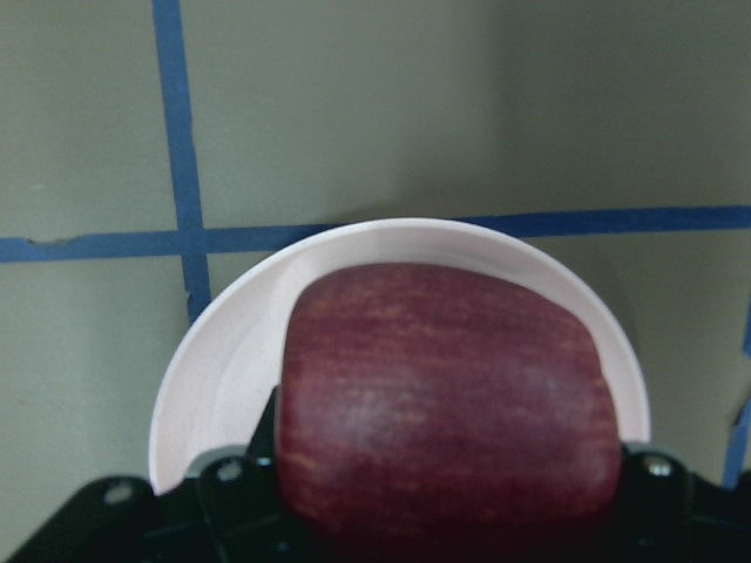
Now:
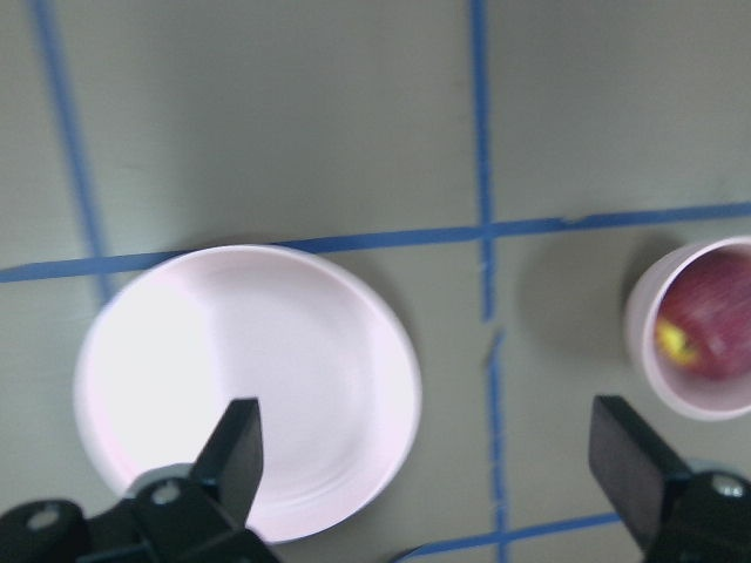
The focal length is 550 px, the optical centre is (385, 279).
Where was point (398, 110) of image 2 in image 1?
[660, 17]
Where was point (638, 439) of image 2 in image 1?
on the gripper
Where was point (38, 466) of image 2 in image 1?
hidden
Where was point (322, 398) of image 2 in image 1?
hidden
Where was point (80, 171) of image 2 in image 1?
[173, 98]
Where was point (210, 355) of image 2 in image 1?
hidden
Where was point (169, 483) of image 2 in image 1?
on the gripper
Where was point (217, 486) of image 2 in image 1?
on the gripper
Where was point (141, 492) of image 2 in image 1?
on the gripper
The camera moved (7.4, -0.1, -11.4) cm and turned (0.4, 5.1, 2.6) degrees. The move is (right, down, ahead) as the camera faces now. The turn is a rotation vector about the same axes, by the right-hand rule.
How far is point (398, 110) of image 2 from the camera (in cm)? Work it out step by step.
In image 1: (660, 17)
Lens distortion: small
With the camera's turn undone = (660, 17) rotated by (-0.4, -5.1, -2.6) degrees = (589, 21)
Shift in x = 589 − 398 = 191 px
Pixels from centre = 589 − 385 = 204 px
Depth = (focal length × move right − pixels from centre × move ahead) / shift = (550 × 7.4 − 204 × (-11.4)) / 191 = (4070 − (-2325.6)) / 191 = 6395.6 / 191 = 33.5 cm
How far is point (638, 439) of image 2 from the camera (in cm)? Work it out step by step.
In image 1: it moves with the camera, so can't triangulate
Estimated depth ≈ 12.0 cm
